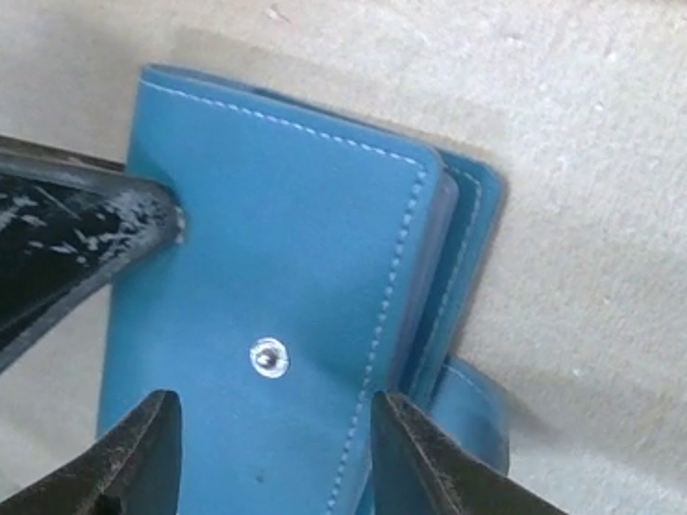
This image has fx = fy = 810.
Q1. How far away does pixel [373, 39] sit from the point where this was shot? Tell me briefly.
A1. Approximately 167 mm.

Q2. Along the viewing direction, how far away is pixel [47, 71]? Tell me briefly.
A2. Close to 205 mm.

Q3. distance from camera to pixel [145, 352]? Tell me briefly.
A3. Somewhere near 184 mm.

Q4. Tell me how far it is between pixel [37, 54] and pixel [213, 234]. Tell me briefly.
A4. 77 mm

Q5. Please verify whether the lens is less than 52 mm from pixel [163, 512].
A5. no

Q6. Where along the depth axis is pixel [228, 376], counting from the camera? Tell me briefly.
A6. Maybe 176 mm.

